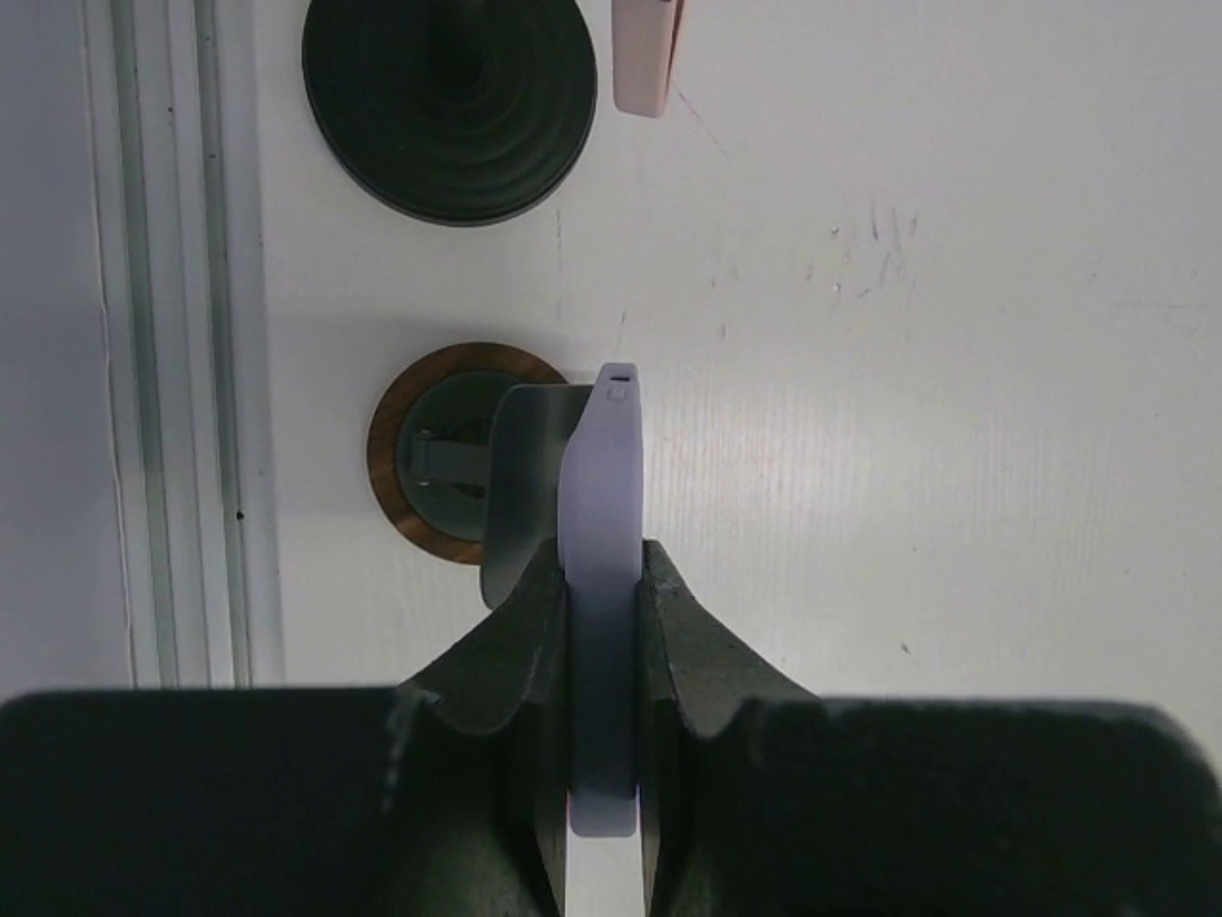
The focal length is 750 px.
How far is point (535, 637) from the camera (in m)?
0.095
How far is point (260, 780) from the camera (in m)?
0.032
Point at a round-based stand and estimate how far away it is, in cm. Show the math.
Location: (451, 104)
Edge pixels: (314, 112), (592, 112)
Apparent size = 592 - 314 = 278 px
Actual size ≈ 10.9 cm
Depth = focal length · actual size / apparent size = 750 · 10.9 / 278 = 29.4 cm
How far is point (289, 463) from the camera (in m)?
0.309
